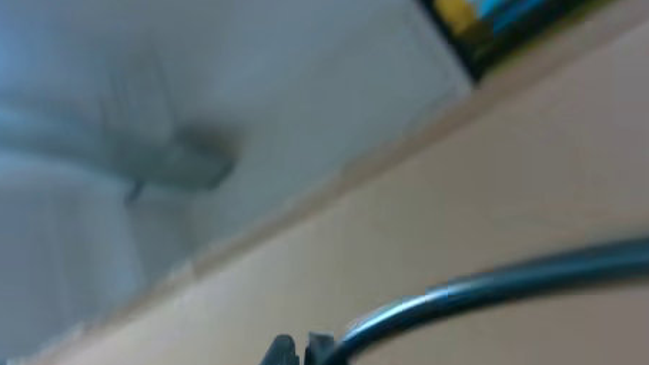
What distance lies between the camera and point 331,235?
0.62 m

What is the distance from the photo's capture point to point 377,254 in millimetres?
585

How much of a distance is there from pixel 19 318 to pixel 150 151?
1051 mm

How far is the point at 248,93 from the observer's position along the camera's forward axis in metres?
2.69

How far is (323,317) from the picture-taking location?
23.61 inches

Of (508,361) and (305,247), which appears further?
(305,247)

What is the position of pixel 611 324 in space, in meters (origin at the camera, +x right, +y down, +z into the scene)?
(0.281, 0.139, 0.460)

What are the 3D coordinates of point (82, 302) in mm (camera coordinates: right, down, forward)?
(-1295, 644, 2403)

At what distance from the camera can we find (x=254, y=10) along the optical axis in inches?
93.10

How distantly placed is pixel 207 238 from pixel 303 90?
103.9 centimetres

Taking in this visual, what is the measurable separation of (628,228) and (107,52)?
2.39 meters

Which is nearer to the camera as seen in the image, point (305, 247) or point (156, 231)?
point (305, 247)

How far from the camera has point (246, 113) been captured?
108.29 inches

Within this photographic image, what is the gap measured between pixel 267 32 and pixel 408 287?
7.097ft

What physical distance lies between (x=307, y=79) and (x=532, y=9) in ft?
3.95

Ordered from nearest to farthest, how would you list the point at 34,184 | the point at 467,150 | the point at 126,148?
the point at 467,150, the point at 126,148, the point at 34,184

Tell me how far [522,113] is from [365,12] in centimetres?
214.7

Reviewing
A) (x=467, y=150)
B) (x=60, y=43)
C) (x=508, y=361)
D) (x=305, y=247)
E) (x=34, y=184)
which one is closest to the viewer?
(x=508, y=361)

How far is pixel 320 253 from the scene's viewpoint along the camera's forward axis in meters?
0.62

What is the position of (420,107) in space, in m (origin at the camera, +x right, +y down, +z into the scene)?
(0.468, -0.369, 2.303)

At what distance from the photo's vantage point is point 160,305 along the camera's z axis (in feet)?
2.41

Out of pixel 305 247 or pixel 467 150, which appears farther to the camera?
pixel 305 247

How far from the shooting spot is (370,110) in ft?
7.94
